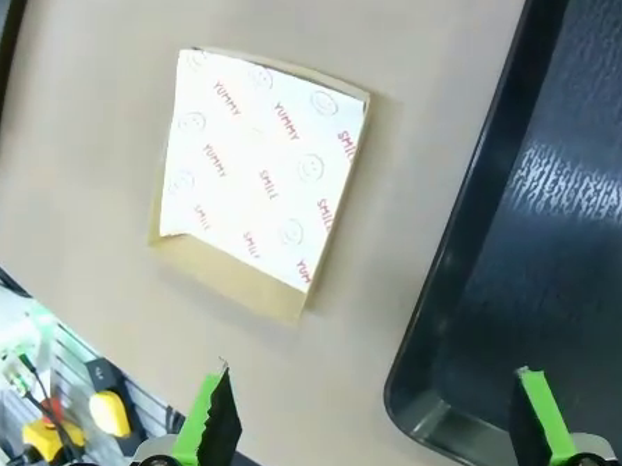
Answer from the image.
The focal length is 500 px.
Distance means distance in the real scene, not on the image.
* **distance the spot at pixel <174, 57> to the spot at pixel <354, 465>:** 32 cm
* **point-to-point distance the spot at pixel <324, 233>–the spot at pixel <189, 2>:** 20 cm
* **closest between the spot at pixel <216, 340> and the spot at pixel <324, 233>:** the spot at pixel <324, 233>
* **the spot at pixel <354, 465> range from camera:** 33 cm
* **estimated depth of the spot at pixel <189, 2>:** 34 cm
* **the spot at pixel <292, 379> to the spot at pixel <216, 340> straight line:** 7 cm
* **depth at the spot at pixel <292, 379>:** 34 cm
